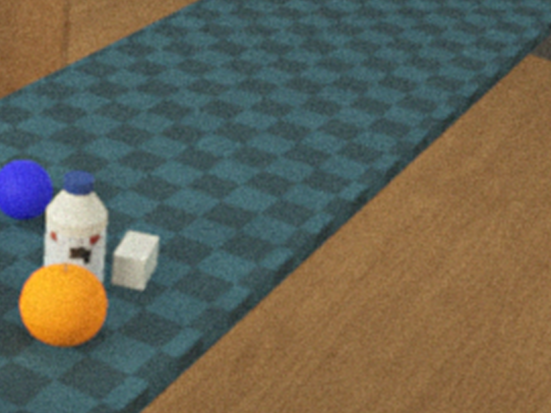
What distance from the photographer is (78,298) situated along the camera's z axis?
1.14 metres

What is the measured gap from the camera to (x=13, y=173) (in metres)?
1.35

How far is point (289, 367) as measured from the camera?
2631 mm

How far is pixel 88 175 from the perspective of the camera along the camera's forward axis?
1224 mm

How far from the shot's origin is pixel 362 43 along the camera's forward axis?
200.7 centimetres
